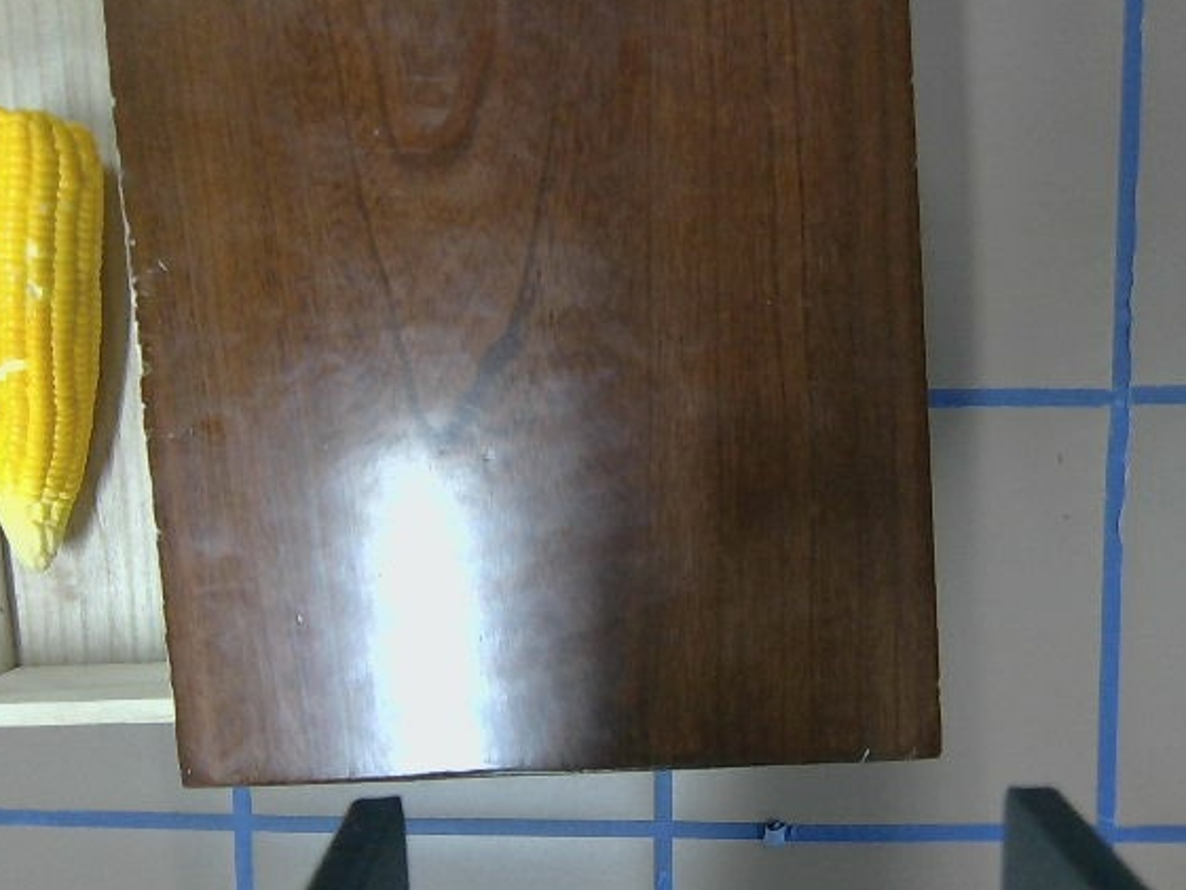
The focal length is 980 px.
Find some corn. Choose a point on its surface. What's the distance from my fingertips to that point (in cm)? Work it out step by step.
Where the fingertips would meet: pixel (697, 814), depth ≈ 16.0 cm
Corn: pixel (30, 168), depth ≈ 36.9 cm
Ahead = object depth - fingertip depth = 36.9 - 16.0 = 20.9 cm
Right of the fingertips ≈ -23.5 cm
Down from the fingertips ≈ -16.9 cm
Total distance = sqrt(ahead^2 + right^2 + down^2) = sqrt(20.9^2 + (-23.5)^2 + (-16.9)^2) = 35.7 cm
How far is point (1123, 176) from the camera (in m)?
0.506
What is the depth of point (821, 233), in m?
0.312
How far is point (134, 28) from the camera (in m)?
0.318
